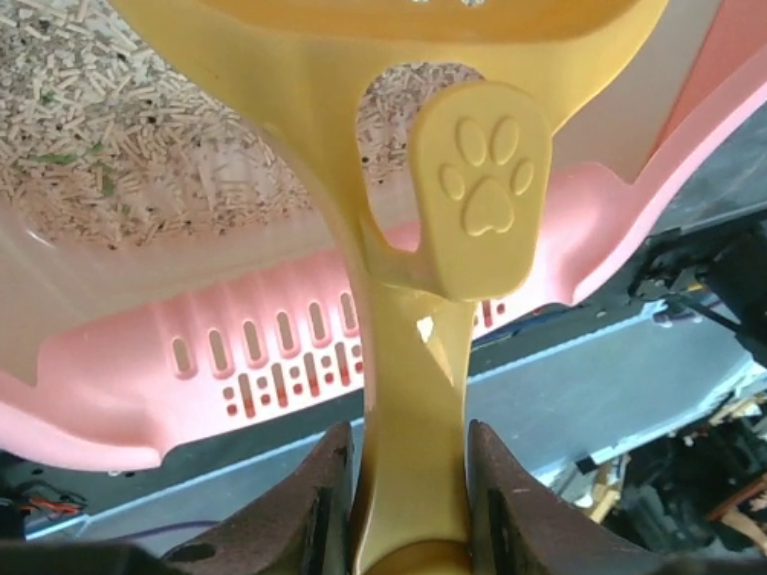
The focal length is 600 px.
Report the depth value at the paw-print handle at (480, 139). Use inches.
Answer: 3.4
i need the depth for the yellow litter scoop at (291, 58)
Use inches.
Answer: 3.4
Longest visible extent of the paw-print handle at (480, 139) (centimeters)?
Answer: 3.2
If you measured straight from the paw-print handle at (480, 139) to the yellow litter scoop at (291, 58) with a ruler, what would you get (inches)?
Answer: 1.2
